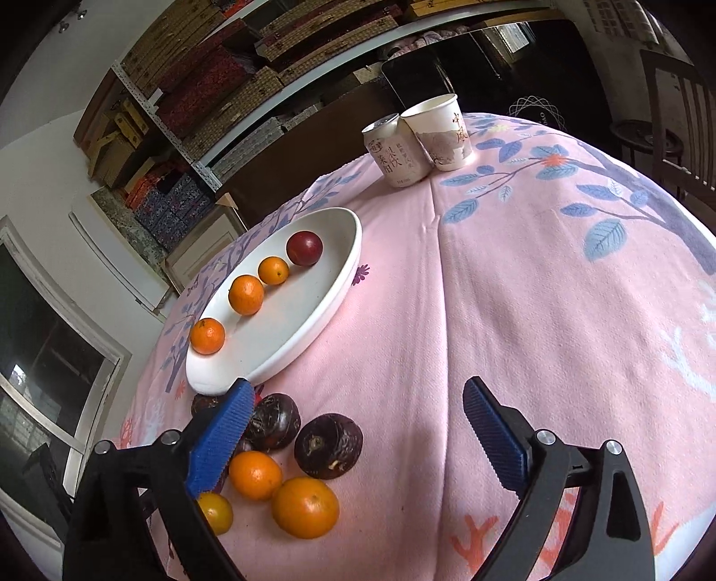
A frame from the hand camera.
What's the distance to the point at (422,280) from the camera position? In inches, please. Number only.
8.1
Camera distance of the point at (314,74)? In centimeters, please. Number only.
79.8
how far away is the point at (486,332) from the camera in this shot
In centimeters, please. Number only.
14.7
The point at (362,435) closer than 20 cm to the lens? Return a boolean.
true
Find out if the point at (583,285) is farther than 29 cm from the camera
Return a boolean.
false
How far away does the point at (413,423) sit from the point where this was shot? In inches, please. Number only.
5.4
